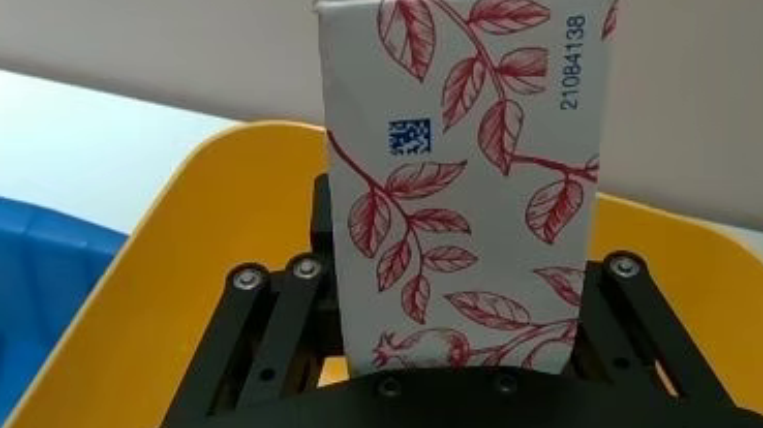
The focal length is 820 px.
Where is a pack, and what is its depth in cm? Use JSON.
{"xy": [455, 143], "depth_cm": 10.5}
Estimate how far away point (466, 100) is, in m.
0.10
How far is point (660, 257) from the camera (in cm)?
25.4
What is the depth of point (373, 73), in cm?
9.9
